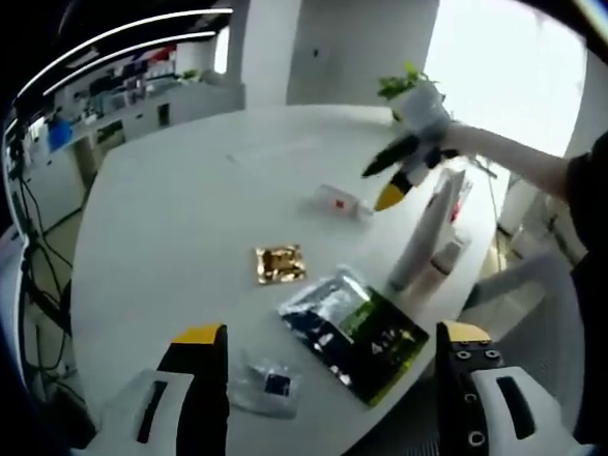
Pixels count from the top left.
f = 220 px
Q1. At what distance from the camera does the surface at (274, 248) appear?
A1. 318 mm

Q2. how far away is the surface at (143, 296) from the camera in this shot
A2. 230 mm

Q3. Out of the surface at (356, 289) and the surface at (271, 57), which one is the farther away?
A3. The surface at (271, 57)

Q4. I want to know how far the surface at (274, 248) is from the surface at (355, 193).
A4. 224 mm

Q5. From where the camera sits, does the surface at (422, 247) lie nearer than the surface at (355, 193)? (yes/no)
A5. Yes

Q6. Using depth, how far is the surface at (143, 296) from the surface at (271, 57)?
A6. 2837 mm

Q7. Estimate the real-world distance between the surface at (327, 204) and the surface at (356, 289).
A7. 187 mm

